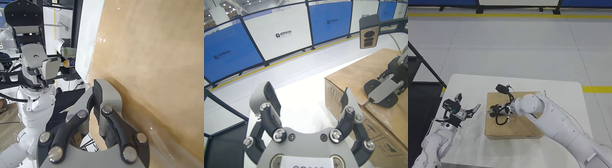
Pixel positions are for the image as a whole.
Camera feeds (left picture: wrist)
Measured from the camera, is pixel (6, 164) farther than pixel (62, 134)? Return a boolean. true
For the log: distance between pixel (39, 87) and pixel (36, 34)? roughly 12.1 centimetres
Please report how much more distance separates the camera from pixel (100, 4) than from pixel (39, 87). roughly 8.7 centimetres
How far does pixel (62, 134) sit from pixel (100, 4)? roughly 39.1 centimetres
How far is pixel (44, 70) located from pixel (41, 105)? roughly 20.9 centimetres
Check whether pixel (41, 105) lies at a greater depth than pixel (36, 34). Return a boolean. true
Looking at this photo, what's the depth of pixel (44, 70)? roughly 13.7 centimetres
